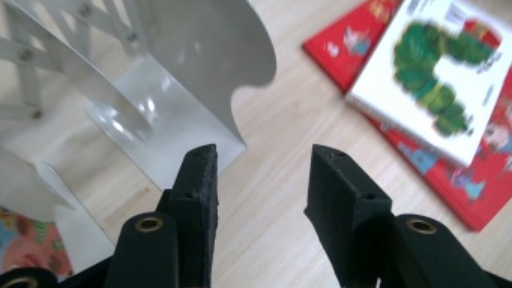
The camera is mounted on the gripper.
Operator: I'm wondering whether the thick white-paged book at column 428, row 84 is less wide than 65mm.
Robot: no
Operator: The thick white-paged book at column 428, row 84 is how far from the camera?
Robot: approximately 12.5in
